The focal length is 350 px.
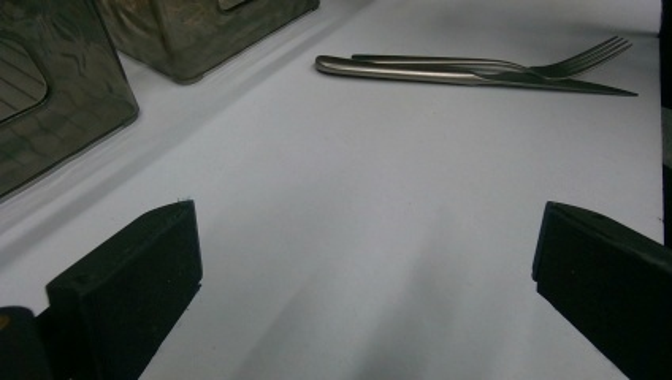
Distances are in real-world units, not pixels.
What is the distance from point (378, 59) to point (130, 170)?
0.168m

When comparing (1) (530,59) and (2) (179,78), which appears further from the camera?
(1) (530,59)

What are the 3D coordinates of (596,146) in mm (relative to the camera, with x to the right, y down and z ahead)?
(162, -27, 212)

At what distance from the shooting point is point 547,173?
0.194m

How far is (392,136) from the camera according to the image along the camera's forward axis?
0.200m

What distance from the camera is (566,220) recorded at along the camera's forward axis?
72mm

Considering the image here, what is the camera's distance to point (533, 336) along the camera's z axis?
0.137 meters

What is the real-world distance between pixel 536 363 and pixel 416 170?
10.1 centimetres

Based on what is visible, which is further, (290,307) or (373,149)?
(373,149)

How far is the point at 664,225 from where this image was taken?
177mm

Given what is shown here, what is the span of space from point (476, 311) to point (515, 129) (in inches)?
5.05

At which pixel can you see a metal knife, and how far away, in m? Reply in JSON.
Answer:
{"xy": [444, 75], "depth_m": 0.232}

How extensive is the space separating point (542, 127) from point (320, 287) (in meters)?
0.178

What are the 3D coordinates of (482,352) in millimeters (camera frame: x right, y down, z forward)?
(56, 62, 131)

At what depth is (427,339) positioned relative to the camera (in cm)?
13.2

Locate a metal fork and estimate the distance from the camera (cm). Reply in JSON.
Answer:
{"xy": [555, 65], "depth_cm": 25.3}

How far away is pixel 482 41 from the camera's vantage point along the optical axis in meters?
0.281

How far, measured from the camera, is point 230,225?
0.154 m
